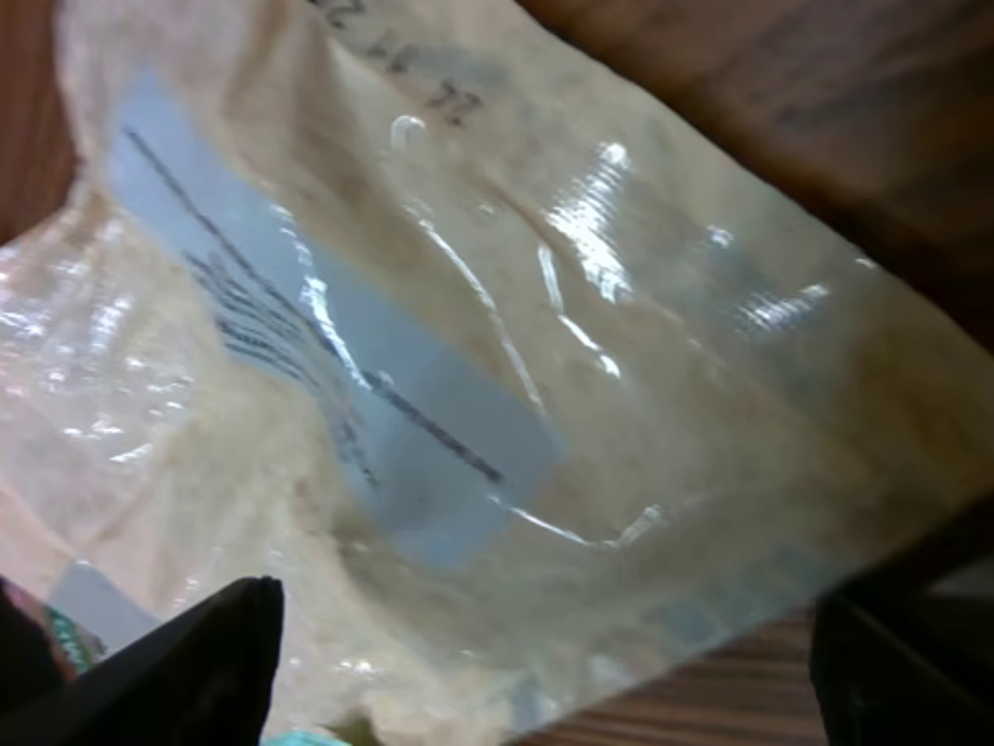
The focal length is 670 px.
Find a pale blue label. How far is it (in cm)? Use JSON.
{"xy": [448, 448], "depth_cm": 8.9}
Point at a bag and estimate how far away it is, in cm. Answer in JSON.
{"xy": [415, 351], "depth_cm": 8.3}
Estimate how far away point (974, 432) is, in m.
0.075
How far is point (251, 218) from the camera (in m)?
0.084
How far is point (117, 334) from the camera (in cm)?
12.2
